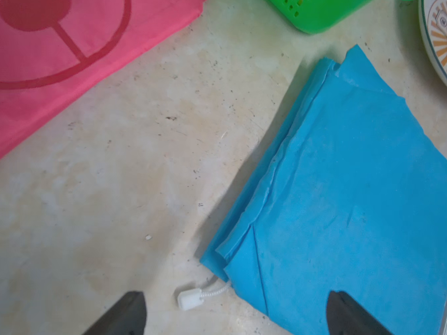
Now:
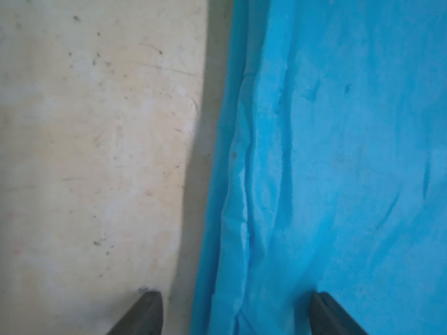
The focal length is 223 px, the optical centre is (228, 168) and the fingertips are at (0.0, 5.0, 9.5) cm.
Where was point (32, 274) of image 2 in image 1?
[164, 168]
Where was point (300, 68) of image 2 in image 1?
[308, 144]
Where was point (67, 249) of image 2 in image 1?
[182, 166]
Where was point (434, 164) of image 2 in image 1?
[354, 212]
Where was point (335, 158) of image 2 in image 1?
[312, 184]
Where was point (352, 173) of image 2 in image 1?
[317, 195]
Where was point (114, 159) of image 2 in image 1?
[219, 143]
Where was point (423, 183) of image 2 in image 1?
[348, 218]
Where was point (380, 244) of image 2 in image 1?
[324, 237]
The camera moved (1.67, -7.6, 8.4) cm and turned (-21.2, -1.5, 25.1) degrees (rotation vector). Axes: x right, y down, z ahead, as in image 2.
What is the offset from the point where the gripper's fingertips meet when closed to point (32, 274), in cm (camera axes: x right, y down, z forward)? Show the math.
In image 1: (164, 168)
Lens distortion: small
With the camera's turn undone = (164, 168) rotated by (21.2, 1.5, -25.1) degrees = (155, 113)
Shift in y = 113 − 274 = -161 px
Pixels from centre = 113 − 168 = -55 px
Depth = (focal length × move down − pixels from centre × move ahead) / shift = (223 × (-7.6) − (-55) × 8.4) / (-161) = (-1694.8 − (-462)) / (-161) = -1232.8 / (-161) = 7.7 cm
Right of the camera ≈ -6.9 cm
Down from the camera ≈ 3.4 cm
From the fingertips = (right, down, depth) − fingertips = (-6.9, 3.4, 7.7) − (0.0, 5.0, 9.5) = (-6.9, -1.6, -1.8) cm
Between the fingers? no
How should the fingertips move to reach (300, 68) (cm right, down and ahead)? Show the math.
In image 1: (308, 144)
Lens distortion: small
With the camera's turn undone = (308, 144) rotated by (21.2, 1.5, -25.1) degrees = (287, 14)
Shift in y = 14 − 68 = -54 px
Pixels from centre = 14 − 168 = -154 px
Depth = (focal length × move down − pixels from centre × move ahead) / shift = (223 × (-7.6) − (-154) × 8.4) / (-54) = (-1694.8 − (-1293.6)) / (-54) = -401.2 / (-54) = 7.4 cm
Right of the camera ≈ 2.4 cm
Down from the camera ≈ -3.1 cm
From the fingertips = (right, down, depth) − fingertips = (2.4, -3.1, 7.4) − (0.0, 5.0, 9.5) = (2.4, -8.1, -2.1) cm
Between the fingers? no
